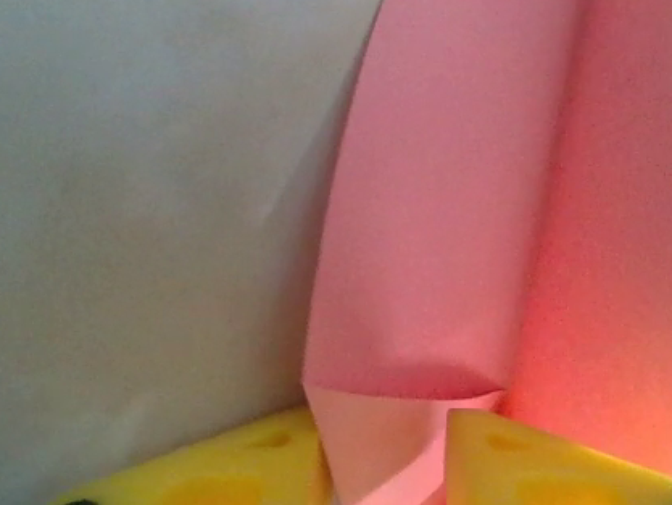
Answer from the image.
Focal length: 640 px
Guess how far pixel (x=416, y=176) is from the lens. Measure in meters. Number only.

0.087

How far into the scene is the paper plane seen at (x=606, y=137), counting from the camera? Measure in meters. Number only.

0.096

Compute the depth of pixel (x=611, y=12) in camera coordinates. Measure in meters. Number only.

0.092

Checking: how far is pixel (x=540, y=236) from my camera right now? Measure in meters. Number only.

0.105

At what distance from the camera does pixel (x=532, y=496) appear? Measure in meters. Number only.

0.072

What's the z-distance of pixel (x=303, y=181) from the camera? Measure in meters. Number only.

0.081

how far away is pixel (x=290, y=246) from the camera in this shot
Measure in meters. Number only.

0.083

